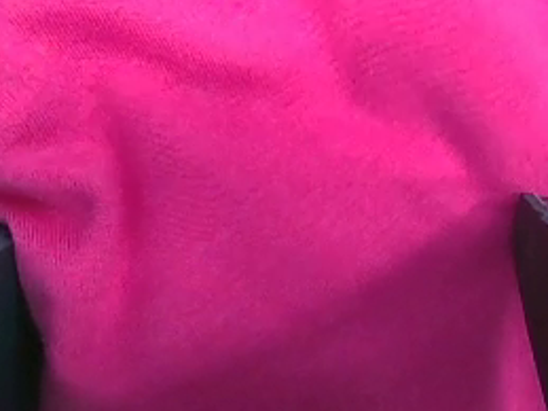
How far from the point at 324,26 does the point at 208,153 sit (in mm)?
31

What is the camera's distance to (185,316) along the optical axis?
0.142m

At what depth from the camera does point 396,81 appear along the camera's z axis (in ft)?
0.481

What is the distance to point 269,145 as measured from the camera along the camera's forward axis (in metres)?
0.143

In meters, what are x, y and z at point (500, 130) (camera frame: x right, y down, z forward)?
(0.042, -0.014, 0.149)

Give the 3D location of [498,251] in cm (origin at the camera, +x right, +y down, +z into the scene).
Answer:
(4.2, 0.8, 15.4)

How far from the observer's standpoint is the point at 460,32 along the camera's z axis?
146 millimetres

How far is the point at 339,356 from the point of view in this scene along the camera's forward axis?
14.9cm

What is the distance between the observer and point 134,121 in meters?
0.139

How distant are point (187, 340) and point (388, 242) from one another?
38mm

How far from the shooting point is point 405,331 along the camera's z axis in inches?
5.96

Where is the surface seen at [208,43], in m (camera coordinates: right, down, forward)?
(-0.011, -0.028, 0.140)

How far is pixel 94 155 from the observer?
0.452 feet

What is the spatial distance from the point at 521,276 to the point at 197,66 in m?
0.069

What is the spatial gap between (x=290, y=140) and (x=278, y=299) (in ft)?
0.090

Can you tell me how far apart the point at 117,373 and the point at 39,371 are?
0.012 m

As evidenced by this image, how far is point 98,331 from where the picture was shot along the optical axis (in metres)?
0.139
